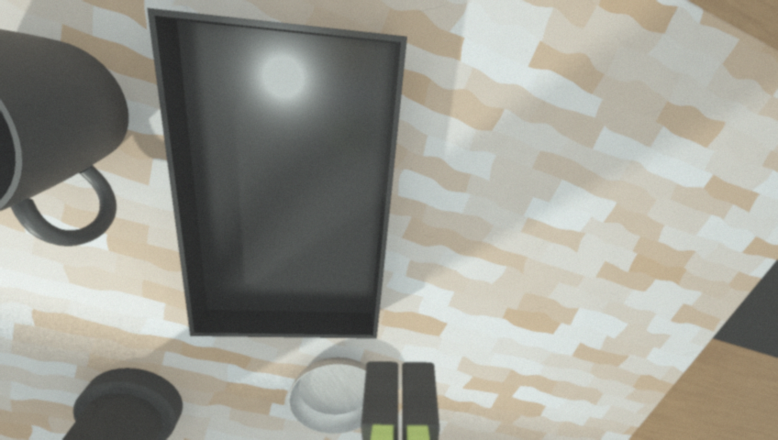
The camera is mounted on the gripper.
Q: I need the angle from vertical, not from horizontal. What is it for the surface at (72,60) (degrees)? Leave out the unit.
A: 5
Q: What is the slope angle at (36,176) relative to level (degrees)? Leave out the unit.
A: 89
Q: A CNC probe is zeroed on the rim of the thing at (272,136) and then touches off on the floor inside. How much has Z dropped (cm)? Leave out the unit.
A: 3.1
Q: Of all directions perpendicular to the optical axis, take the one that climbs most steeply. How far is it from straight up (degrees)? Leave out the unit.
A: 67
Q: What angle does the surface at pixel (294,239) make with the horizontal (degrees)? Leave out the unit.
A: 0
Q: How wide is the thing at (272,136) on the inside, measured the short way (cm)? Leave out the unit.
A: 14.7
